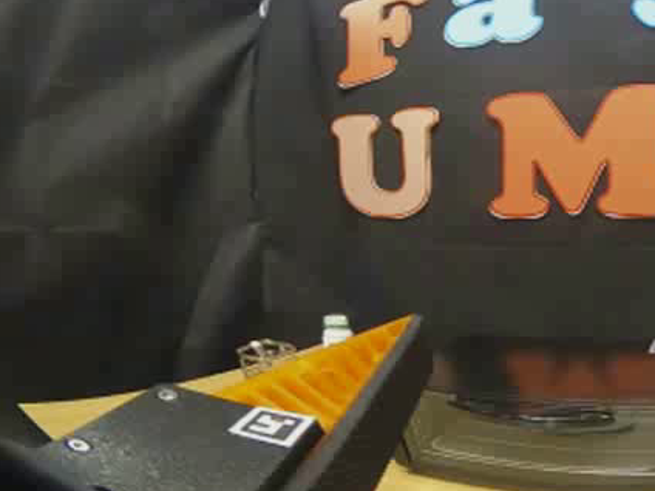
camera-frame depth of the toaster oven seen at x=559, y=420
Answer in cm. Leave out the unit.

37.1

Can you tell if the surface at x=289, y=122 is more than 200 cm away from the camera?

No

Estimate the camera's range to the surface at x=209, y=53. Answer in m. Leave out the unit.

1.280

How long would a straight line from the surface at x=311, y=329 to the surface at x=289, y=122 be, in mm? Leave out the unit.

613

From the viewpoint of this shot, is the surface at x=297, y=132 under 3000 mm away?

Yes

